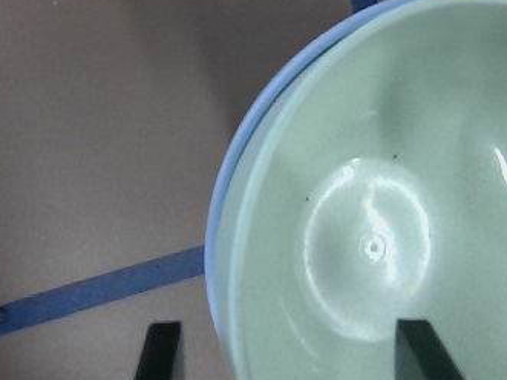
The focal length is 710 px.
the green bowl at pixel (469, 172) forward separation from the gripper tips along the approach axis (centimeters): 6.8
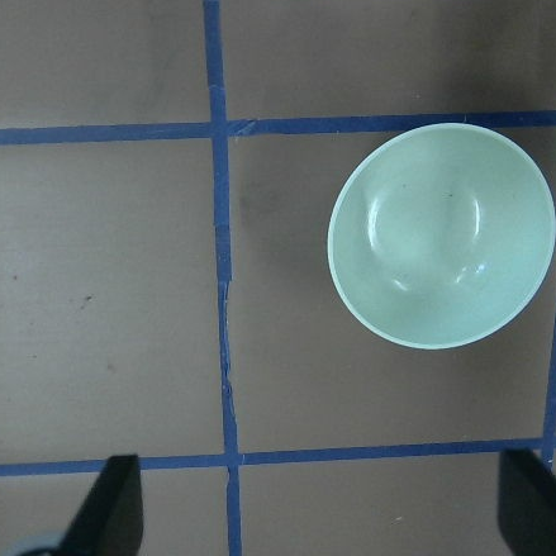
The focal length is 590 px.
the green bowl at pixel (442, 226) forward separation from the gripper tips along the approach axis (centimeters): 24.6
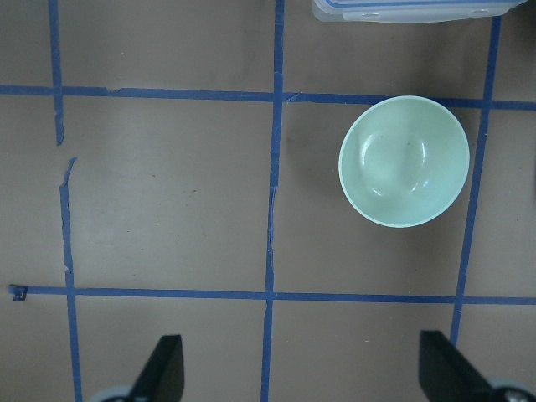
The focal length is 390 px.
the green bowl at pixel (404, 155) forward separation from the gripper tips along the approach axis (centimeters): 30.3
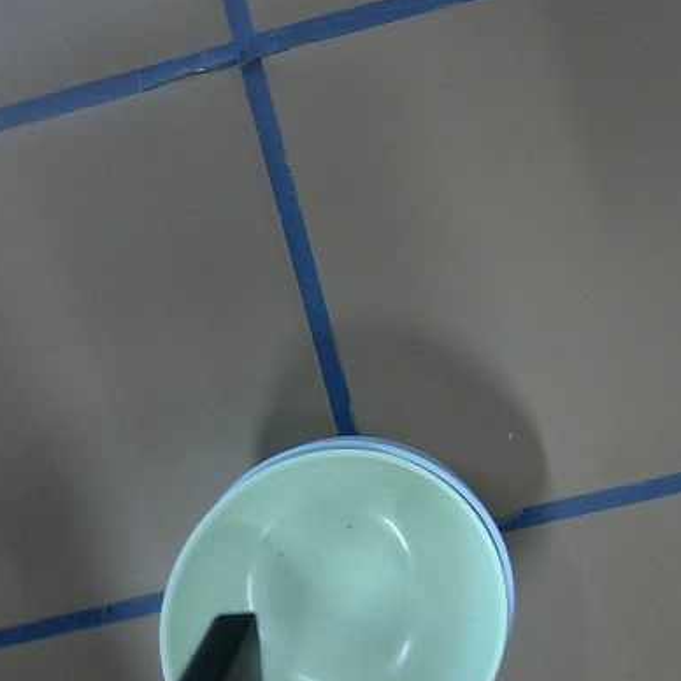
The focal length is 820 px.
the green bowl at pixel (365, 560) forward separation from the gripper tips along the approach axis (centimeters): 21.5
